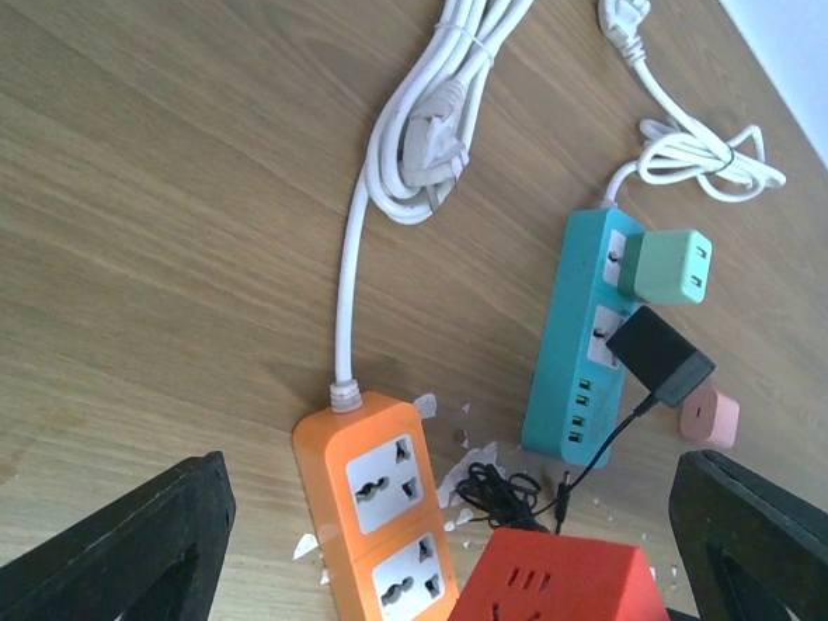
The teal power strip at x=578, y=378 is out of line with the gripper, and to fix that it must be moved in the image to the left.
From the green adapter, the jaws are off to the left as seen in the photo.
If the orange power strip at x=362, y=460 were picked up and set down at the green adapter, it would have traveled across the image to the right.
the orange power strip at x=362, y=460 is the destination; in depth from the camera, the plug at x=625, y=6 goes closer
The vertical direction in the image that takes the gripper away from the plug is down.
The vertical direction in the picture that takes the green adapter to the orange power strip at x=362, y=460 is down.
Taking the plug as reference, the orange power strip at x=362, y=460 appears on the left side in the photo.
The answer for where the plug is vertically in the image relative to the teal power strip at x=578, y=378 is up.
